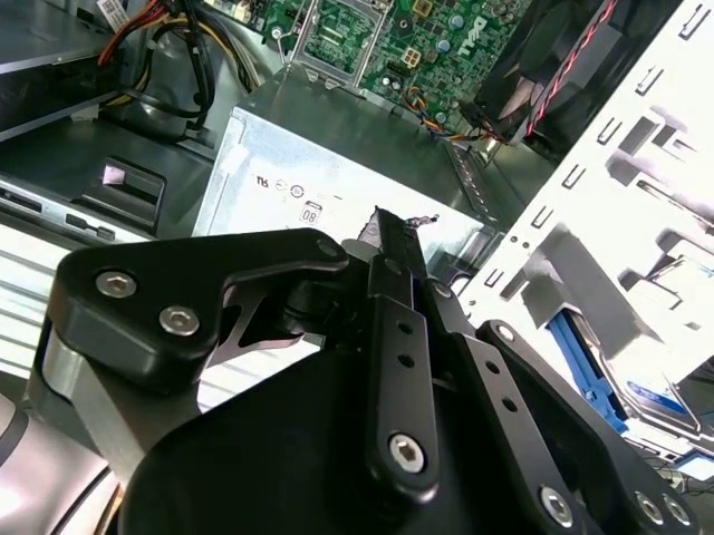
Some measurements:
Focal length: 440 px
The depth of the point at (54, 208) is 0.214 m.
From the viewpoint of this photo, the point at (247, 58) is 0.308 m away.
The camera sees the point at (484, 88) at a depth of 0.263 m.
Of the point at (210, 219) and the point at (235, 16), the camera is closer to the point at (210, 219).
Between the point at (100, 391) and the point at (613, 370), the one closer to the camera is the point at (100, 391).
The point at (484, 88) and the point at (235, 16) sit about 0.169 m from each other.
